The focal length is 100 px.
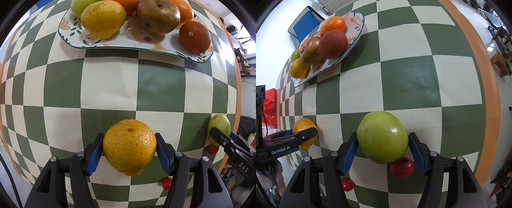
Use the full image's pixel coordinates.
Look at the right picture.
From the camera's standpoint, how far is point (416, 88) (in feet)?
0.388

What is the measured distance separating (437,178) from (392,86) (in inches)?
4.50

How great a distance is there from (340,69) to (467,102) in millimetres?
210

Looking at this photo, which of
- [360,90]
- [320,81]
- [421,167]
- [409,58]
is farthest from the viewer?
[320,81]

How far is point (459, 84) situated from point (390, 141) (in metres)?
0.114

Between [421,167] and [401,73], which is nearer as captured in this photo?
[421,167]

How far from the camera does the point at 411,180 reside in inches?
4.55

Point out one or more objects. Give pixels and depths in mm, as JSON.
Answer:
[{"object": "yellow citrus", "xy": [302, 126], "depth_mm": 115}]

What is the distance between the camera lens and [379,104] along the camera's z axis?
133 millimetres

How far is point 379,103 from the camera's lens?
5.23 inches

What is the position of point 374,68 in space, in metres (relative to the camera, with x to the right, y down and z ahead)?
(-0.013, -0.059, 0.137)

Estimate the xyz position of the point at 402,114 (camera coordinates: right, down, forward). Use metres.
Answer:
(0.024, 0.007, 0.123)

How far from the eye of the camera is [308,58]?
0.410ft

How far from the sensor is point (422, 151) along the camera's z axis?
0.247 ft

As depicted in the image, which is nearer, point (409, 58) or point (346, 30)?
point (409, 58)

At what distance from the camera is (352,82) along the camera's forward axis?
148 mm

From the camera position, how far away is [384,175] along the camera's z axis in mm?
128

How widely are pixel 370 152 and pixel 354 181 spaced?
121 millimetres
